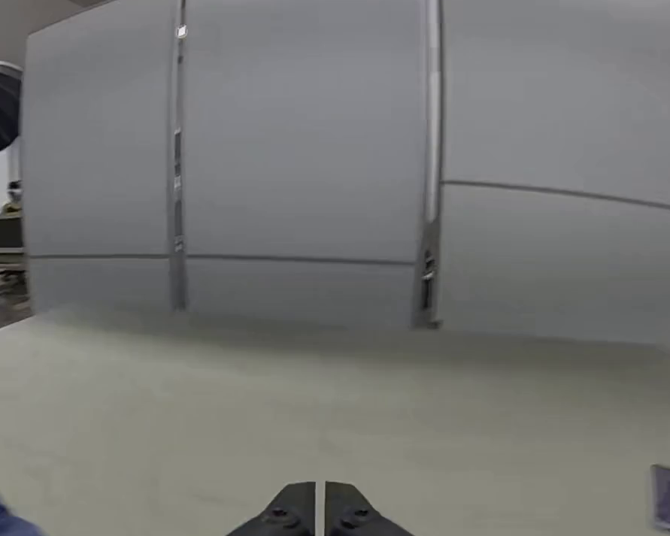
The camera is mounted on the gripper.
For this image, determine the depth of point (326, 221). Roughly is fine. 1.61 m.
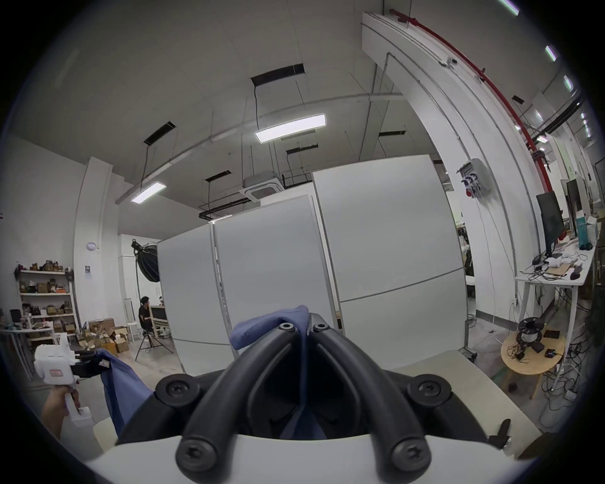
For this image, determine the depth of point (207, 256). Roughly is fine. 1.61 m.
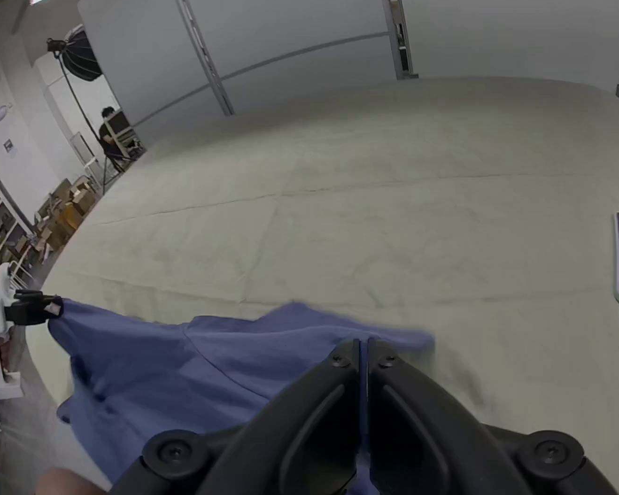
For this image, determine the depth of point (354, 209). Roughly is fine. 0.38 m.
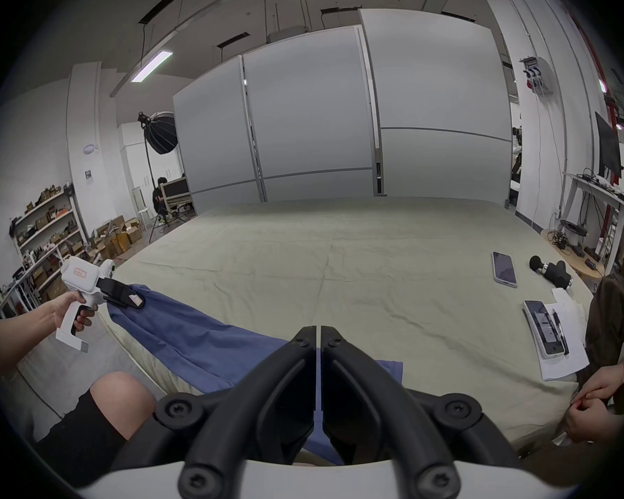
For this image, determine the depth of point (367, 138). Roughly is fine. 1.29 m.
